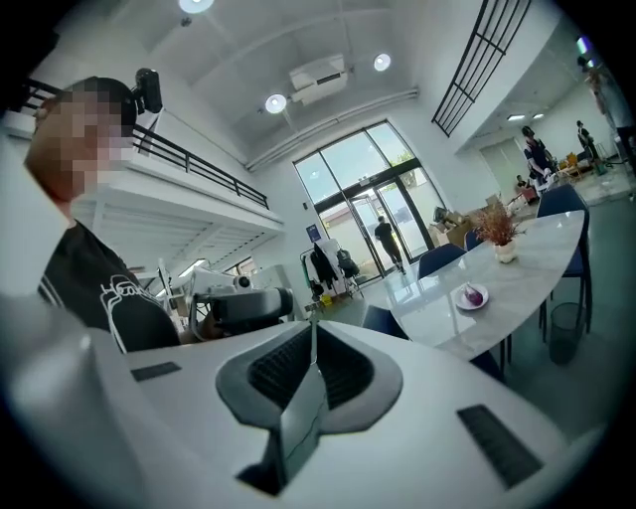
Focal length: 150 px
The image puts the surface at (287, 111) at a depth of 10.8 ft.
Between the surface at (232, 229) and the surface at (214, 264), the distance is 8.0 ft.
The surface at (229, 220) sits 7.6 ft from the camera.
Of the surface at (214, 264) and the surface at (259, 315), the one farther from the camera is the surface at (214, 264).
